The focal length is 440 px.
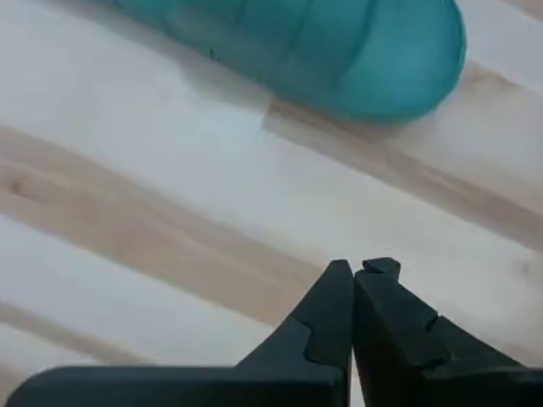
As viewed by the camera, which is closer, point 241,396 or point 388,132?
point 241,396

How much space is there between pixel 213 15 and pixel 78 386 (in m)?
0.195

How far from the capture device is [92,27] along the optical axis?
0.231 metres

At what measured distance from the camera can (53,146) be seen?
22.4 cm

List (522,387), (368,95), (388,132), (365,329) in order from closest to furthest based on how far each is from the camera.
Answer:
(522,387), (365,329), (368,95), (388,132)

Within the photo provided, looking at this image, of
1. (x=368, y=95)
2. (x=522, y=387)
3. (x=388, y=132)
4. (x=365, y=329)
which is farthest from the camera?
(x=388, y=132)

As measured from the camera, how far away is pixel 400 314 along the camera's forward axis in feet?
0.241

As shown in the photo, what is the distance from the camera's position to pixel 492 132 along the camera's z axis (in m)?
0.238

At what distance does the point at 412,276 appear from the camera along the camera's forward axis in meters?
0.226

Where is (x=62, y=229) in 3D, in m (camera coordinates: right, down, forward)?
(-0.100, 0.013, 0.220)

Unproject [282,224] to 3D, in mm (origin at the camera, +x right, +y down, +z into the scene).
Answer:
(6, 11, 226)

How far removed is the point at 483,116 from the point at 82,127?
21.4 cm

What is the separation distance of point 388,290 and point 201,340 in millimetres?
152

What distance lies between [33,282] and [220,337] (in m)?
0.092

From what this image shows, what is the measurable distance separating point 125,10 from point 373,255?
0.176 meters

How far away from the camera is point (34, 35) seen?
0.229 metres

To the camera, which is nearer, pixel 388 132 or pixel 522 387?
pixel 522 387

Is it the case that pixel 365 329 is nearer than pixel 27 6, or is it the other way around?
pixel 365 329

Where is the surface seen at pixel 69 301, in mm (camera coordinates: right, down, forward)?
(-95, 46, 216)

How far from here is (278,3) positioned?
0.642 feet

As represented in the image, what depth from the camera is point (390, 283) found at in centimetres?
8.9

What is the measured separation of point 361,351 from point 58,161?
189 mm

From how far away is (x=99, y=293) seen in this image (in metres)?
0.217
